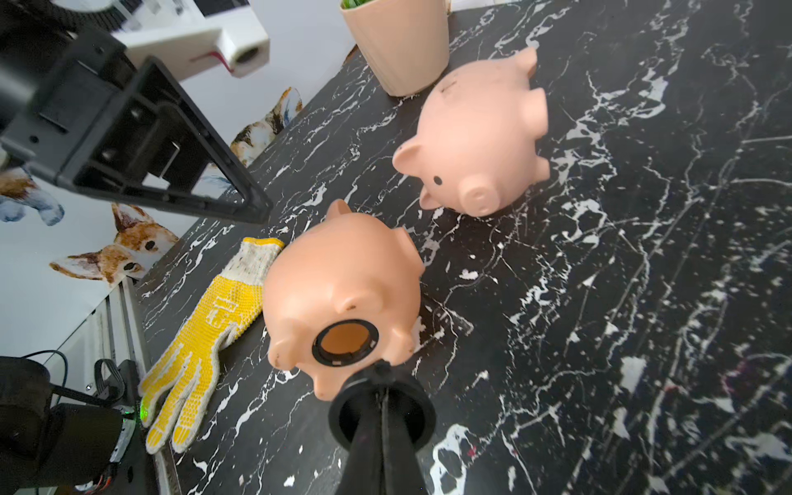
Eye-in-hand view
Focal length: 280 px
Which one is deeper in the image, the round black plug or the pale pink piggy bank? The pale pink piggy bank.
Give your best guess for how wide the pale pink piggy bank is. 110 mm.
